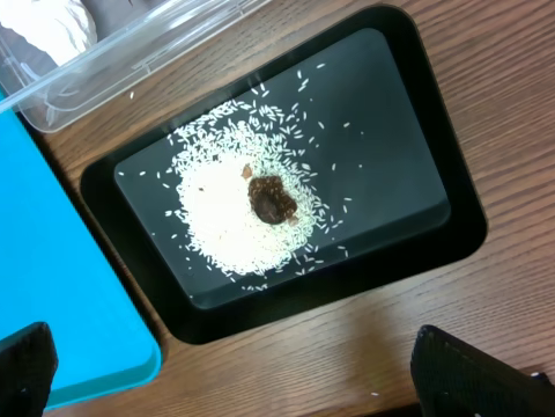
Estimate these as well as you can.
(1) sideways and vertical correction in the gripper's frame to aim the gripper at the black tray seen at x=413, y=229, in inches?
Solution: Shift 5.9 inches right and 2.9 inches down.
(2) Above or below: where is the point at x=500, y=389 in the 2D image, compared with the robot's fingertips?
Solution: The point at x=500, y=389 appears below the robot's fingertips in the 2D image.
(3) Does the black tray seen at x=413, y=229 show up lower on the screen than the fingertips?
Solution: No.
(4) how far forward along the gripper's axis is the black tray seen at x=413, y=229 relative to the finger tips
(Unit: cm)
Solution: Something like 20.2 centimeters.
